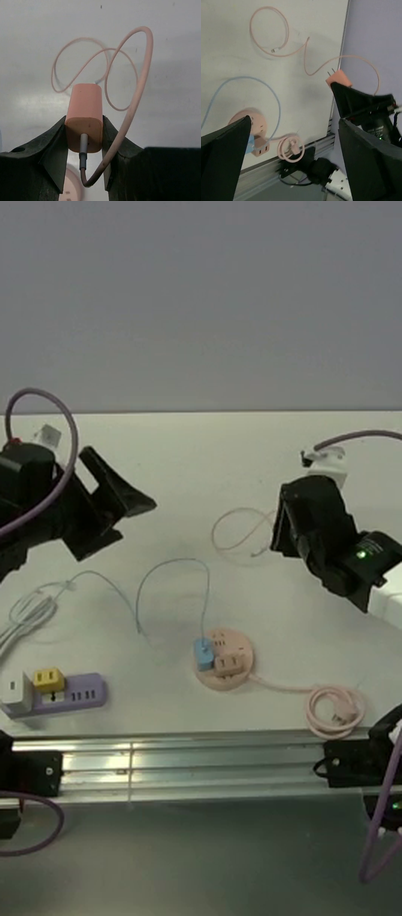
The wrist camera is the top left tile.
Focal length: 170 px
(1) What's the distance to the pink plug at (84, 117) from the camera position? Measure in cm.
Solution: 10.9
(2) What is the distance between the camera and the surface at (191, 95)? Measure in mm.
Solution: 315
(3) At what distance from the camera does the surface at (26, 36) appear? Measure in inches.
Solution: 14.2
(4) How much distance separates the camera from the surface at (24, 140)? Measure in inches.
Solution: 13.4
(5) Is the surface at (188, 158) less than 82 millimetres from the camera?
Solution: Yes
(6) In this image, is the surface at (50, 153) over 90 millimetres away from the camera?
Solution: No
